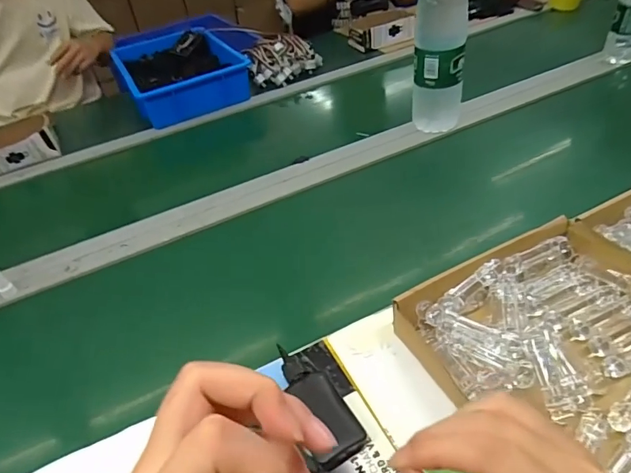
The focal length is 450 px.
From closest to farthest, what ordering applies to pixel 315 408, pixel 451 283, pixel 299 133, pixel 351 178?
pixel 315 408
pixel 451 283
pixel 351 178
pixel 299 133

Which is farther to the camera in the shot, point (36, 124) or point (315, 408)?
point (36, 124)

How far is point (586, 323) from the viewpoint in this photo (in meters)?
0.525

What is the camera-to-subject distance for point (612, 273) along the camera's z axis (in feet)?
1.787

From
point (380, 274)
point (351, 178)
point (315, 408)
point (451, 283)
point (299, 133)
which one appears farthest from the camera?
point (299, 133)

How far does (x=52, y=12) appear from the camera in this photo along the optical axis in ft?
4.049

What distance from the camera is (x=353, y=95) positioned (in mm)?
1481

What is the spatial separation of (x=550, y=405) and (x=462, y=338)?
3.99 inches

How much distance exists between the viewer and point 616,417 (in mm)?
441

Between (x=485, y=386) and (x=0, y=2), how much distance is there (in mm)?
1415

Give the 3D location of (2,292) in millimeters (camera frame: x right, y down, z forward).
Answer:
(-464, 83, 664)

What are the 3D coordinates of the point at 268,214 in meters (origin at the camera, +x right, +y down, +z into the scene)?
(-0.104, -0.048, 1.010)

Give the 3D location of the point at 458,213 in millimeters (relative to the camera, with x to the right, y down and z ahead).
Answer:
(325, -52, 1036)

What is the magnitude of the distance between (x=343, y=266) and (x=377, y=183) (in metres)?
0.217

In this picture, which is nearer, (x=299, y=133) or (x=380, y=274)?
(x=380, y=274)

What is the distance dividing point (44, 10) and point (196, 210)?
0.901 m

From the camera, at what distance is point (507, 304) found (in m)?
0.533

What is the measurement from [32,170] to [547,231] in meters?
0.984

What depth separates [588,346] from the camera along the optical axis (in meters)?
0.505

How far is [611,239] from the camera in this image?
0.562 meters

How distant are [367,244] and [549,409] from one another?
65.4 centimetres

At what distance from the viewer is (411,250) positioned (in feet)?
3.568

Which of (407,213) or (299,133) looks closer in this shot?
(407,213)
